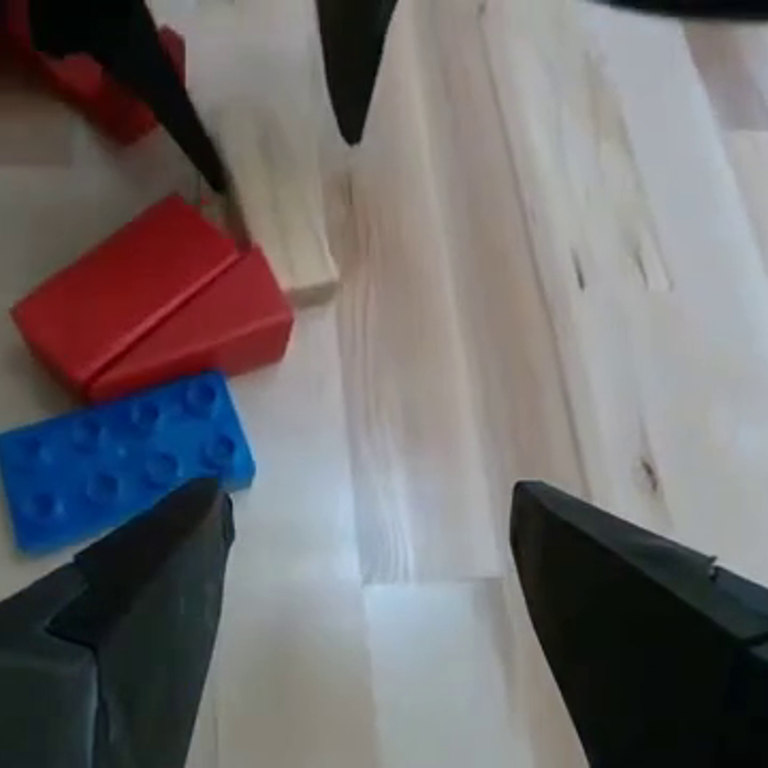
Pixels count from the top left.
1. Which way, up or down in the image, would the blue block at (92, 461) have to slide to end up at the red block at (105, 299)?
Up
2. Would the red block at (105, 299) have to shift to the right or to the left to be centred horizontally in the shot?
Right
